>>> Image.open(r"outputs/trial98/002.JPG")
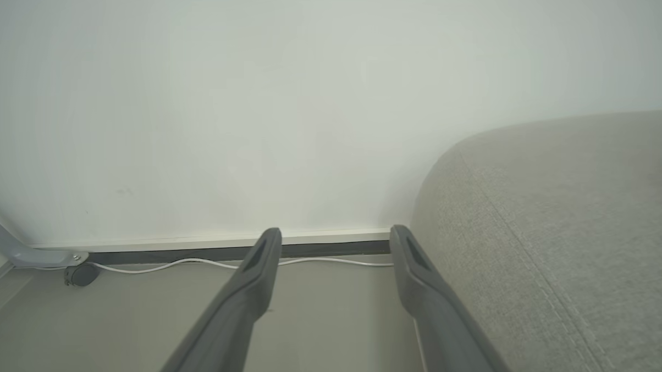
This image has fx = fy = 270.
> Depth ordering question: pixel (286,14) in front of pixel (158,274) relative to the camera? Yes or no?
yes
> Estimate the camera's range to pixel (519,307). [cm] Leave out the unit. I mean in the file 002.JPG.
14.8
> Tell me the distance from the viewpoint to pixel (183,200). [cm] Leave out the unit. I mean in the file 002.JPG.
56.5
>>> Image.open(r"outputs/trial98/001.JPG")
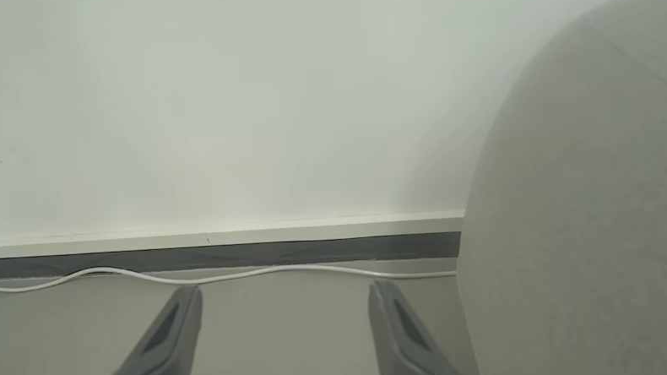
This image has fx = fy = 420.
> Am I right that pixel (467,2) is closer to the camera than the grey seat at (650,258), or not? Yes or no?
no
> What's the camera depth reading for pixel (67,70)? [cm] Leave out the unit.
43.3
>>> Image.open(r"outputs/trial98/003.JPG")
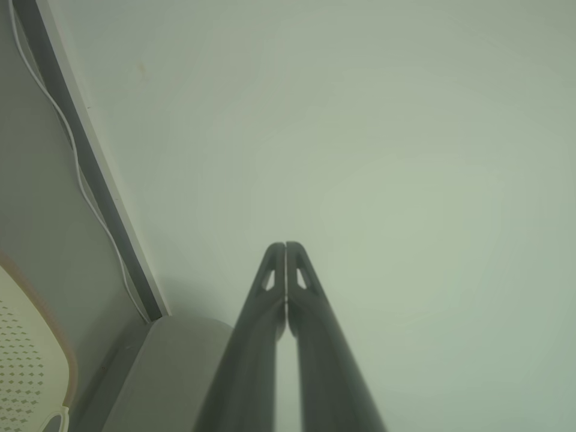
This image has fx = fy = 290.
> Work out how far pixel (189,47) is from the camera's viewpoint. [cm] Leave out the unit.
54.9
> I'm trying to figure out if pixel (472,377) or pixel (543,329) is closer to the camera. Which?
pixel (543,329)
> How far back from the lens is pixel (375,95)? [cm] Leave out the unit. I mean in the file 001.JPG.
45.9
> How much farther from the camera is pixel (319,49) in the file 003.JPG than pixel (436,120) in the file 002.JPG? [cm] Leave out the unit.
9.2
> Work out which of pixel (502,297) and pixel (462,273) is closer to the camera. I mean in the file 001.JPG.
pixel (502,297)
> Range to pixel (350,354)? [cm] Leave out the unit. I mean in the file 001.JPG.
45.7
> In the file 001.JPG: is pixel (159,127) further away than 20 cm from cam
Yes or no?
yes
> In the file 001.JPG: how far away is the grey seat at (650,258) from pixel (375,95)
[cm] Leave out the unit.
33.4
